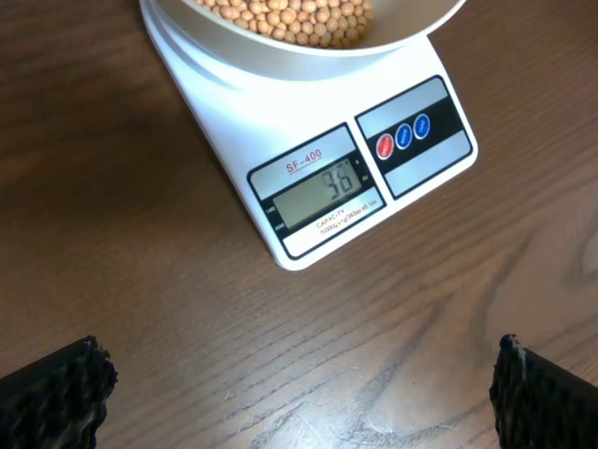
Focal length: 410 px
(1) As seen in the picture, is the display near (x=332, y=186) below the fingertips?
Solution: No.
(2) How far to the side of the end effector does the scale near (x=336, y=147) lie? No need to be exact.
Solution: Probably 2 centimetres to the right.
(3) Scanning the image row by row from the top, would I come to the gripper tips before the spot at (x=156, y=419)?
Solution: Yes.
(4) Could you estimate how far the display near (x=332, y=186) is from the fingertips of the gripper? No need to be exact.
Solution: Close to 15 centimetres.
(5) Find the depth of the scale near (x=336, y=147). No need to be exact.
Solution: The depth is 23 centimetres.
